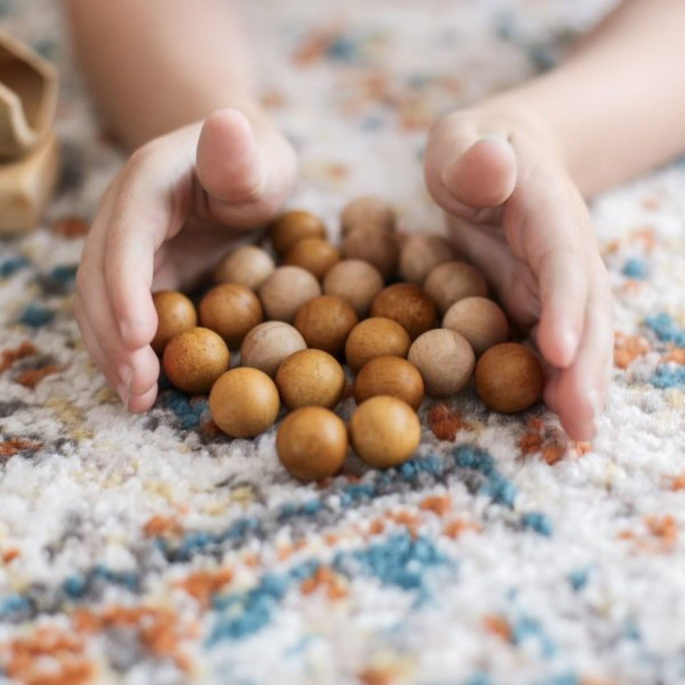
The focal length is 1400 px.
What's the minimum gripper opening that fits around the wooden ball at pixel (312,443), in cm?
1.8 cm
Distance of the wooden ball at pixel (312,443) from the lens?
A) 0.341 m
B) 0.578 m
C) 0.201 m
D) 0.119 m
A)
